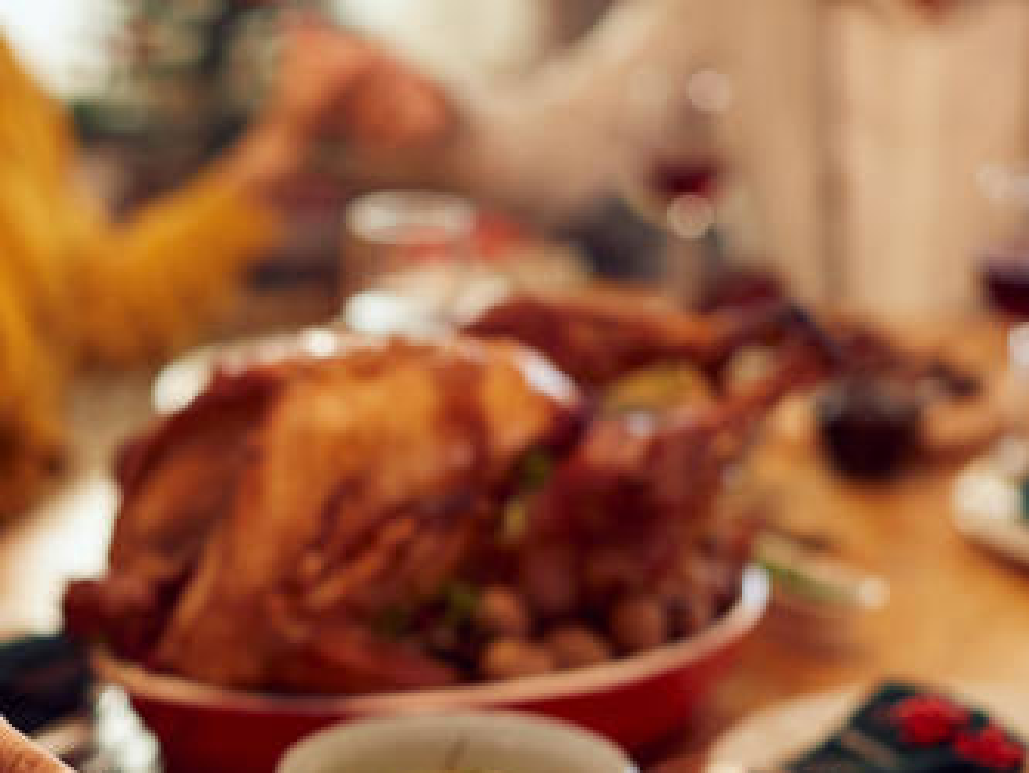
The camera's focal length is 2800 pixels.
From one end to the other, the turkey on red platter is roughly 0.4 metres.
The distance from the camera to the red serving dish is 1.5 metres.
